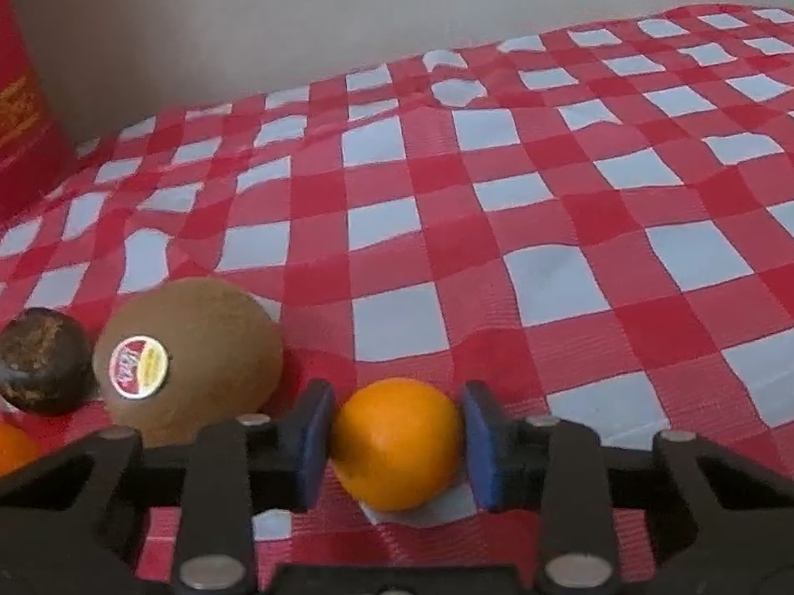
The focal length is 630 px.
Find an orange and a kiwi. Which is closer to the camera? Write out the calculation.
Orange: pixel (397, 436), depth ≈ 12.1 cm
Kiwi: pixel (216, 349), depth ≈ 15.9 cm
Compare the depths: 12.1 < 15.9
Closer to the camera: orange
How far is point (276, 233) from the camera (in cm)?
26.6
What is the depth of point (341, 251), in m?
0.25
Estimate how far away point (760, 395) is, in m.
0.15
